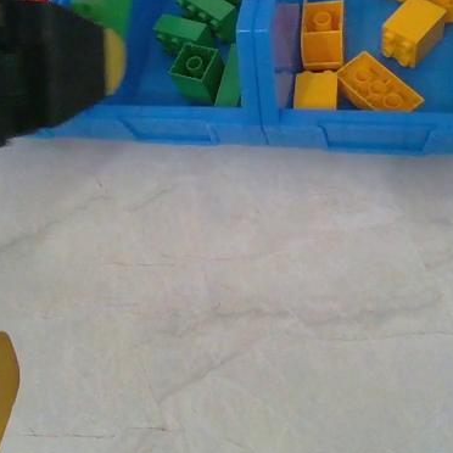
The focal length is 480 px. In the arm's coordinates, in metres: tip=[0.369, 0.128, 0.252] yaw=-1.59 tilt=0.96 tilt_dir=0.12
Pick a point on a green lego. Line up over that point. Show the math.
Green lego: at (202, 6)
Spot straight below the gripper: (326, 406)
Error right in the picture: about -0.078 m
Error up in the picture: about 0.320 m
Picture right, in the arm's axes = (cos(yaw), sin(yaw)) = (cos(-1.59), sin(-1.59)) = (-0.019, -1.000)
Picture up, in the arm's axes = (-sin(yaw), cos(yaw)) = (1.000, -0.019)
Move = error right * picture right + error up * picture up = -0.078 * (-0.019, -1.000) + 0.320 * (1.000, -0.019) = (0.321, 0.072) m
Goal = tip + move = (0.369, 0.128) + (0.321, 0.072) = (0.690, 0.200) m
Distance to move = sqrt(0.321^2 + 0.072^2) = 0.329 m
Lined up before the move (within 0.02 m)? 0.329 >= 0.02, so no
